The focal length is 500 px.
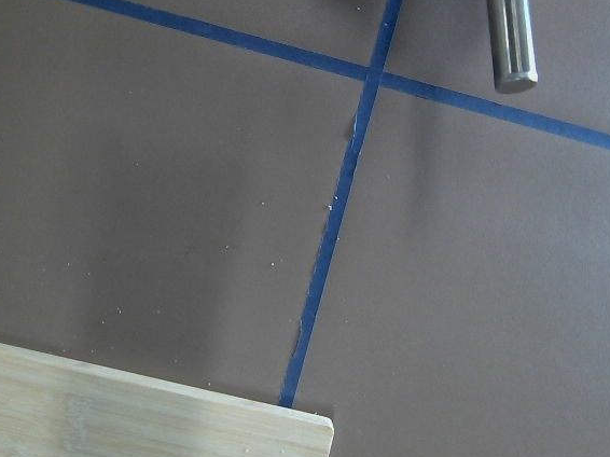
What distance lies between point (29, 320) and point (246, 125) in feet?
0.66

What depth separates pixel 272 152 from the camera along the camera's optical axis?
343 millimetres

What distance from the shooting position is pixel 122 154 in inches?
13.37

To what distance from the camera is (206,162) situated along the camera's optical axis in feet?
1.12

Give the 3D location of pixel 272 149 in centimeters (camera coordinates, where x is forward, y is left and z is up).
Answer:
(34.3, 2.3, 5.5)

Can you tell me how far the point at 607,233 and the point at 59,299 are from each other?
1.268 feet

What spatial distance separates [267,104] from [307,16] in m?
0.07

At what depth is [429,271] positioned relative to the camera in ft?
1.15

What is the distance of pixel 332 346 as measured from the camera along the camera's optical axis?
35.1 centimetres

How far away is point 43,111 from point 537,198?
346 millimetres

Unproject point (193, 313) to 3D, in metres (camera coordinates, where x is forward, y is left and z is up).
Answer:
(0.346, 0.078, -0.059)

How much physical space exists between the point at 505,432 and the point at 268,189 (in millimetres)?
243

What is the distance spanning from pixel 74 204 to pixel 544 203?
1.072 ft

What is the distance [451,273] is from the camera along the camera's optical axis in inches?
13.85

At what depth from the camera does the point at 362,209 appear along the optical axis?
34.7 cm

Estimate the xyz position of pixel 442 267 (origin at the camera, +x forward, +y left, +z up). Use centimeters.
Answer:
(35.1, -9.6, -2.8)

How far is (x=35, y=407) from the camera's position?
0.33 metres

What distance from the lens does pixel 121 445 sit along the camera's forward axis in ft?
1.09
